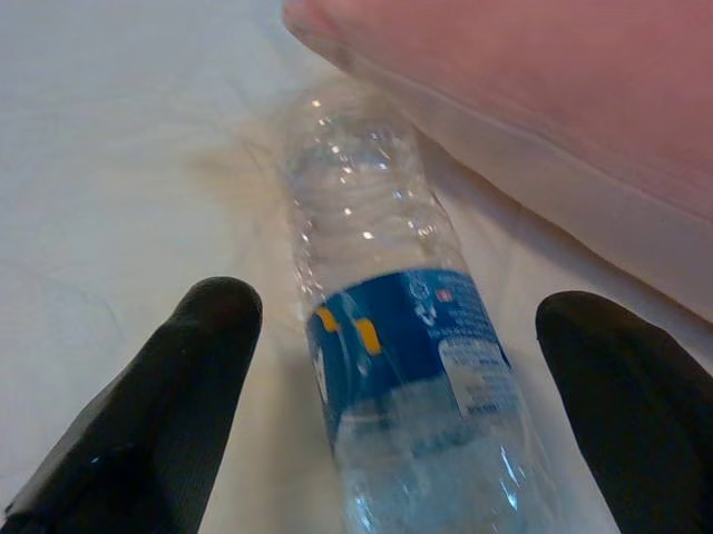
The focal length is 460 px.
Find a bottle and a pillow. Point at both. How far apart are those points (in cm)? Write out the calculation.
Bottle: at (431, 438), depth ≈ 11.6 cm
Pillow: at (575, 102), depth ≈ 13.0 cm
Offset across the image ≈ 10.1 cm
Depth offset = 13.0 − 11.6 = 1.4 cm
Total distance = √(offset across the image² + depth offset²) = √(10.1² + 1.4²) = 10.2 cm
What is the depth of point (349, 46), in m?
0.163
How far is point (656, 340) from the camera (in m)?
0.074
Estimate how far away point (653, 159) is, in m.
0.125
